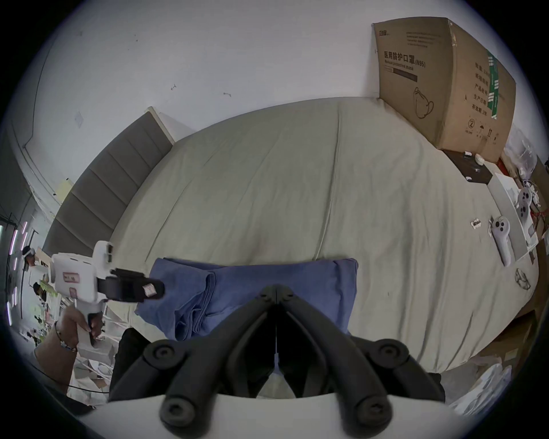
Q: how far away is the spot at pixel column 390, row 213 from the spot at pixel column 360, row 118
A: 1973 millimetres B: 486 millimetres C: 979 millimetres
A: B: 486 millimetres
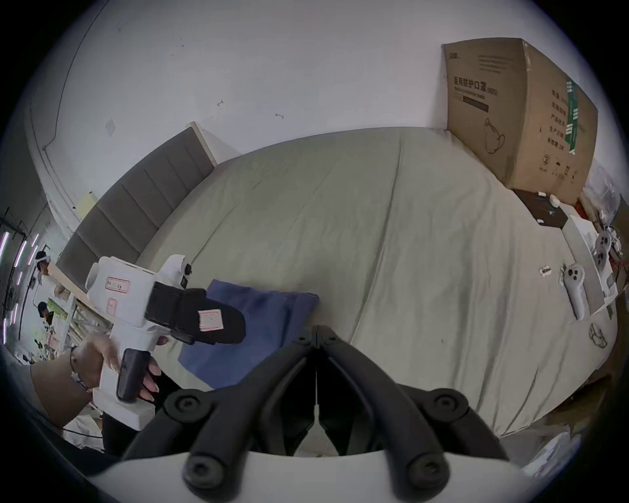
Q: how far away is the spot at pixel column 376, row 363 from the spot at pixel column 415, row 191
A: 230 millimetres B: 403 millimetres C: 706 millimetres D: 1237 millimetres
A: B: 403 millimetres
